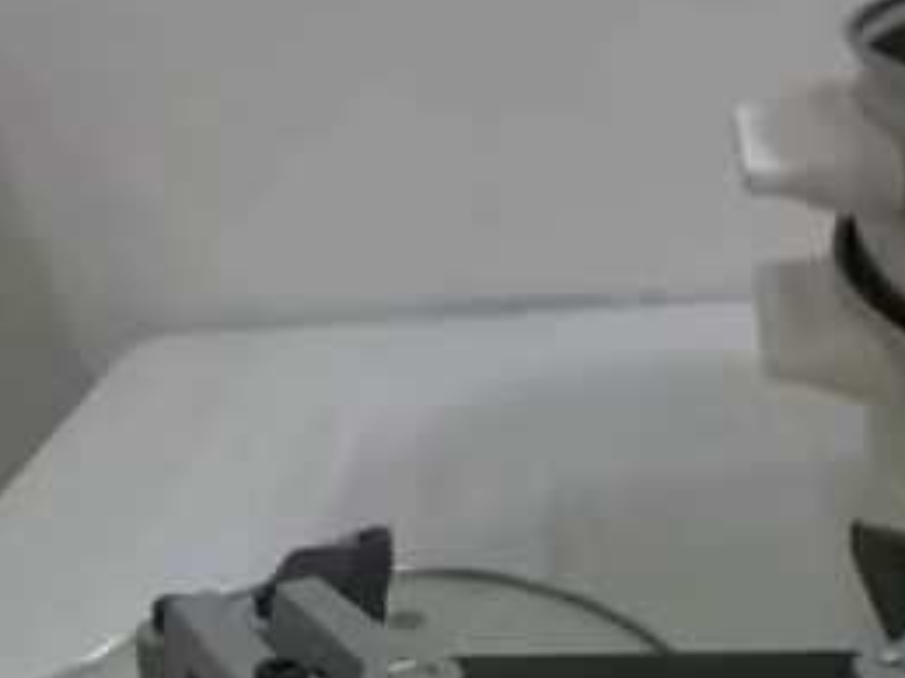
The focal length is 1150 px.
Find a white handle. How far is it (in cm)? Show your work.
Location: (815, 152)
Endpoints: (739, 150), (899, 150)
Apparent size = 899 - 739 = 160 px
Actual size ≈ 4.7 cm
Distance from the camera = focal length * actual size / apparent size = 1150 * 4.7 / 160 = 33.8 cm
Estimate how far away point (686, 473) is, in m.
0.533
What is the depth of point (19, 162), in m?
0.702
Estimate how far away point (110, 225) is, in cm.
71.6
